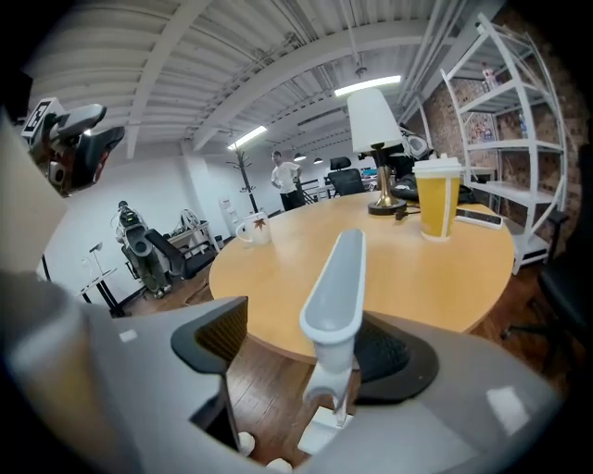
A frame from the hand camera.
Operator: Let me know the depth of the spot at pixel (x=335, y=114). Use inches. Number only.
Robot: 119
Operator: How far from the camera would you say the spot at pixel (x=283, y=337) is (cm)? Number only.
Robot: 13
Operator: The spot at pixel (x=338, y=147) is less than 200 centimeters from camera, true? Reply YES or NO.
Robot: NO
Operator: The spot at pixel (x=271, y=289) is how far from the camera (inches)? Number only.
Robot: 8
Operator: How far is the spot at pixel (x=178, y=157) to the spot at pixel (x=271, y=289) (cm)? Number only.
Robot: 426
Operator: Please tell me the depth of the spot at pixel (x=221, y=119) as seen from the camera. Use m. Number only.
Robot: 2.05
